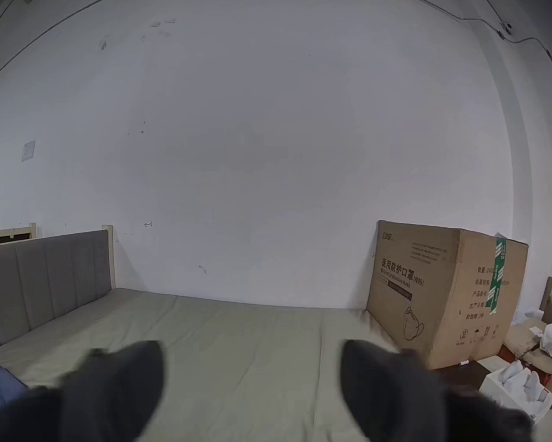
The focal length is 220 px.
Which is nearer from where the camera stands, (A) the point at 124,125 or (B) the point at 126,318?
(B) the point at 126,318

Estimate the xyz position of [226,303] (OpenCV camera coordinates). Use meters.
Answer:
(-0.253, 0.425, 1.080)

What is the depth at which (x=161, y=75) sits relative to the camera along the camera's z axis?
3.608 feet

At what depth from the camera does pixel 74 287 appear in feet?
2.418

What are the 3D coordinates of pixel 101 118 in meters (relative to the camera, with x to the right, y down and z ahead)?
(-1.108, -0.725, 1.089)

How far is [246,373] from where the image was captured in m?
0.555

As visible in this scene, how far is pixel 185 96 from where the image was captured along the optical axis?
1.109 meters

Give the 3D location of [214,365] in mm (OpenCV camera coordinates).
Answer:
(-180, 438, 571)

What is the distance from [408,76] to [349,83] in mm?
457

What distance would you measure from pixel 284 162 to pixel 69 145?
4.923ft

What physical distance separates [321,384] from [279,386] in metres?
0.125

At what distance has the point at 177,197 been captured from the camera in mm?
1120

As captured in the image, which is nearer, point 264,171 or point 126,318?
point 126,318

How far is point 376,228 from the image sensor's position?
45.68 inches

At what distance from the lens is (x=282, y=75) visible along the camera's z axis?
112.7 centimetres

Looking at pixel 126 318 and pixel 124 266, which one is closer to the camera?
pixel 126 318

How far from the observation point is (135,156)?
3.625 ft

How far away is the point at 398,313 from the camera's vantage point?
0.828 meters

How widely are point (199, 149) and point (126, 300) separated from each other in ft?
2.919

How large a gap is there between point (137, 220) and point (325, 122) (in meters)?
1.172

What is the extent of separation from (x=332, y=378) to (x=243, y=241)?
2.531 ft
